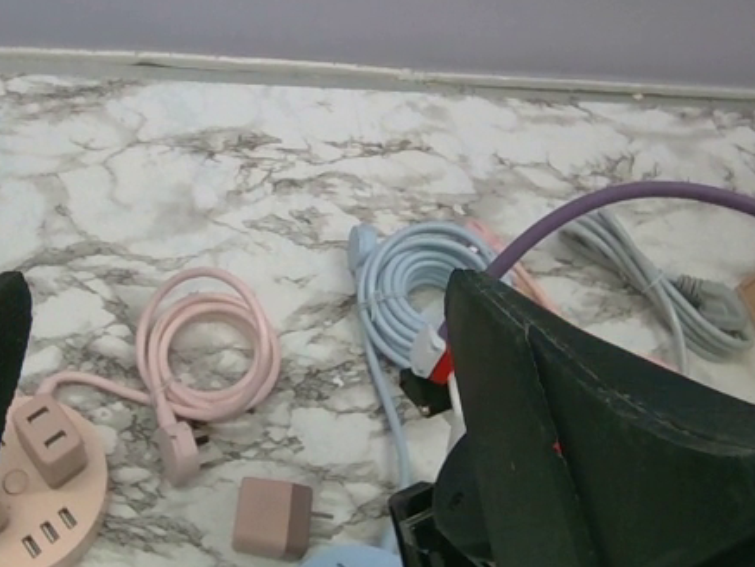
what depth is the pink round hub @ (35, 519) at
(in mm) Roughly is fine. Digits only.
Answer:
435
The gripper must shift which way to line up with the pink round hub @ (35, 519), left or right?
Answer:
left
